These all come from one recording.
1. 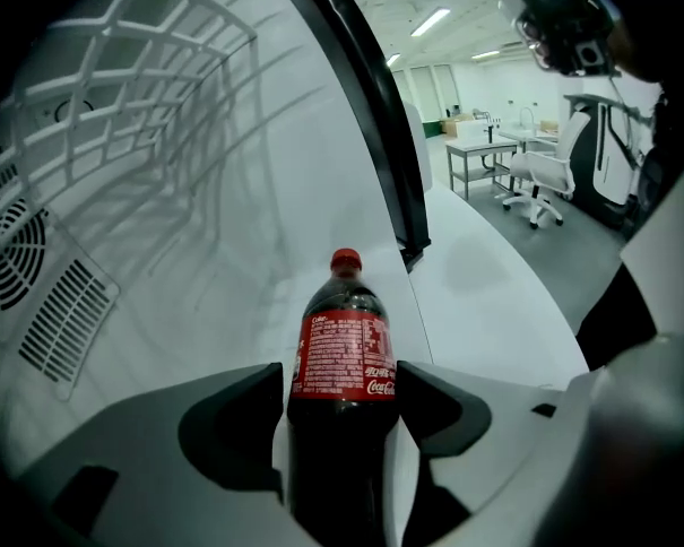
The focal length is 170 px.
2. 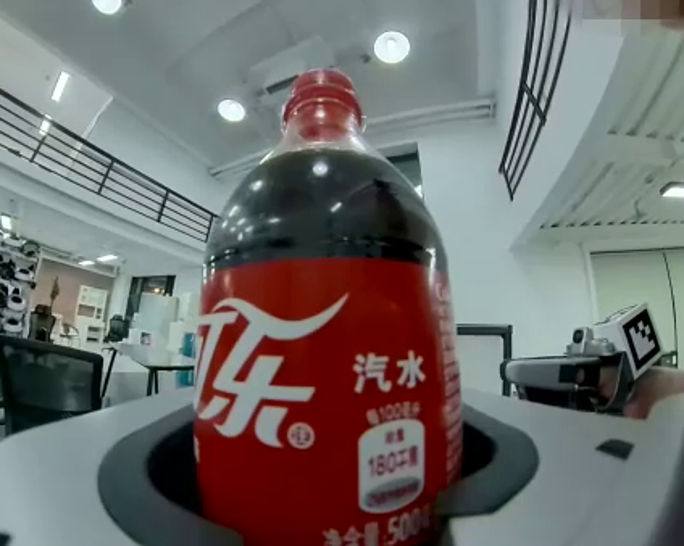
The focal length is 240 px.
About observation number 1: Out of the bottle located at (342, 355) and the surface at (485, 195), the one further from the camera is the surface at (485, 195).
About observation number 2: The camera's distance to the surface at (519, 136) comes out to ninety-seven inches.
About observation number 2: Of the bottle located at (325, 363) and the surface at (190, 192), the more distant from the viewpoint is the surface at (190, 192).
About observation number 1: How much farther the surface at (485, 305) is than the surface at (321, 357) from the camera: three inches.
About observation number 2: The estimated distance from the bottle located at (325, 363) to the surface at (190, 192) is two hundred forty inches.
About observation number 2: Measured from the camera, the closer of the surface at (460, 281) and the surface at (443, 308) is the surface at (443, 308).
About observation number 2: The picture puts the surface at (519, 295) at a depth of one hundred seventeen inches.
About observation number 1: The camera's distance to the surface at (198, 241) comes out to seven inches.
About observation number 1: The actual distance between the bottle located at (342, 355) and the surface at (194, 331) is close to seven inches.
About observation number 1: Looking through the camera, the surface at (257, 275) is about nine inches away.
